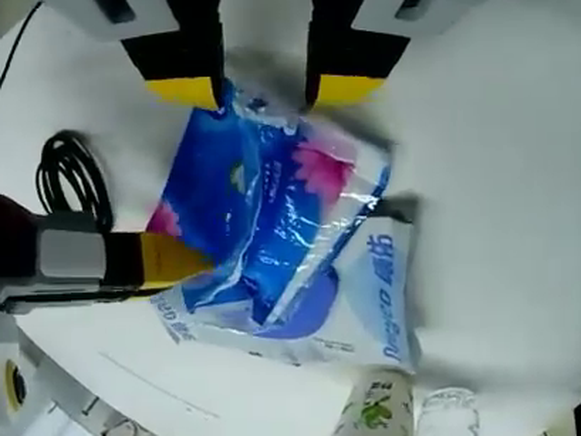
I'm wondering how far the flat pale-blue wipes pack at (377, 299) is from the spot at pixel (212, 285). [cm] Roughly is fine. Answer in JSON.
{"value_cm": 10}
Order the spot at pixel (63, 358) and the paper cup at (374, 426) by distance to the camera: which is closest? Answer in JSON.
{"value": "paper cup at (374, 426)"}
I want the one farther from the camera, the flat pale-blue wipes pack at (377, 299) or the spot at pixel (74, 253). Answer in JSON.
{"value": "flat pale-blue wipes pack at (377, 299)"}
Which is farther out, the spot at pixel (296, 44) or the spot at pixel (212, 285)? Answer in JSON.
{"value": "spot at pixel (212, 285)"}
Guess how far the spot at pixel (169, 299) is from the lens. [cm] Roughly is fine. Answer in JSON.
{"value_cm": 23}
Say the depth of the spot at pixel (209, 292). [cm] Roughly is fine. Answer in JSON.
{"value_cm": 18}
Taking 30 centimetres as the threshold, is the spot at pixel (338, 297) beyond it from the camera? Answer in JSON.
{"value": false}
